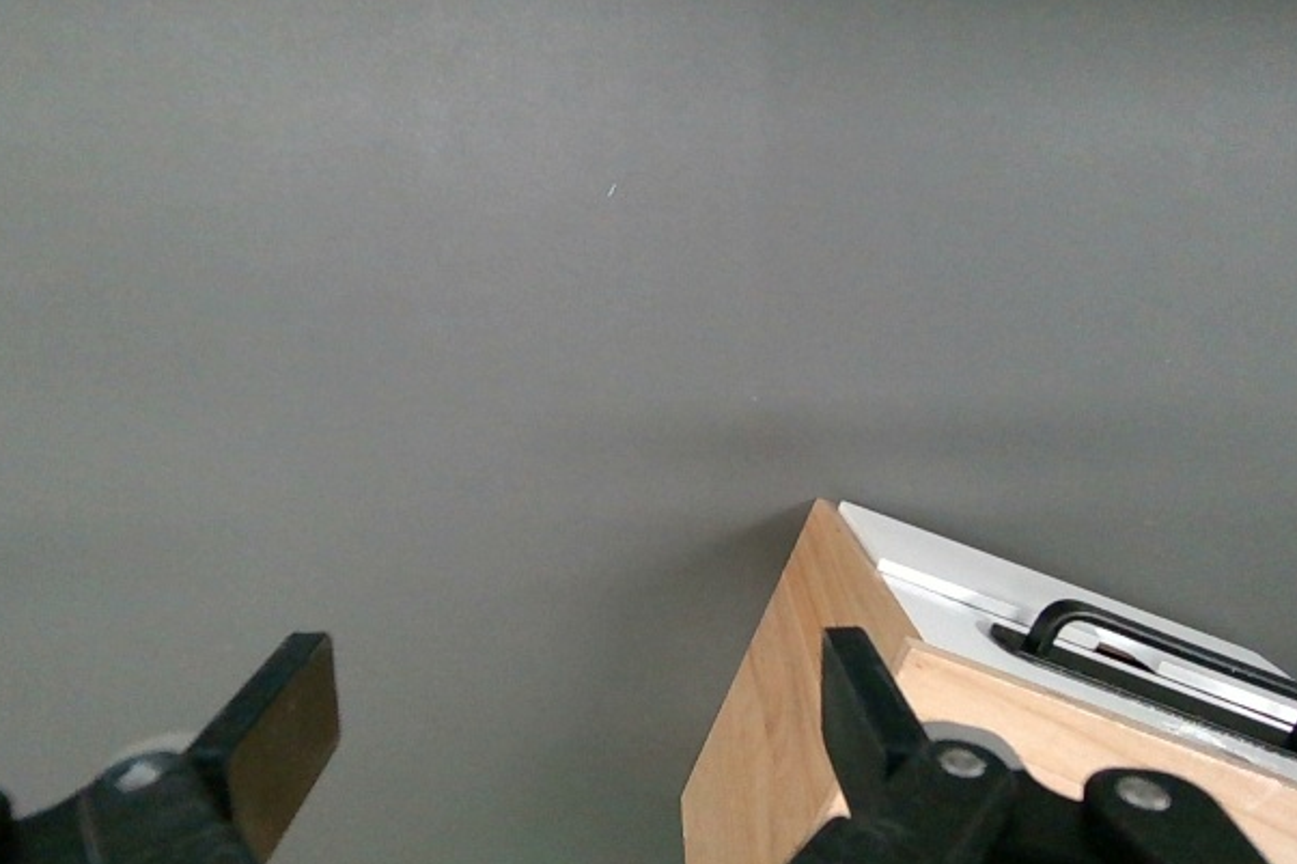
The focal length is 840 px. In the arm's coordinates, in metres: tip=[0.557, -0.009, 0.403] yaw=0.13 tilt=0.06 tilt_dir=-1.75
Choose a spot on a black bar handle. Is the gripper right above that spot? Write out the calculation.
Black bar handle: at (1061, 612)
Where the gripper would land: (630, 372)
Gap right in the picture ≈ 0.224 m
Gap up in the picture ≈ -0.107 m
Picture right, in the arm's axes = (cos(yaw), sin(yaw)) = (cos(0.13), sin(0.13)) = (0.992, 0.130)
Picture up, in the arm's axes = (-sin(yaw), cos(yaw)) = (-0.130, 0.992)
Move = gap right · picture right + gap up · picture up = 0.224 · (0.992, 0.130) + (-0.107) · (-0.130, 0.992) = (0.236, -0.077) m
New position = tip + move = (0.557, -0.009) + (0.236, -0.077) = (0.793, -0.086) m
Distance to move = √(0.236² + (-0.077)²) = 0.248 m
Lined up (within 0.02 m)? 0.248 ≥ 0.02, so no
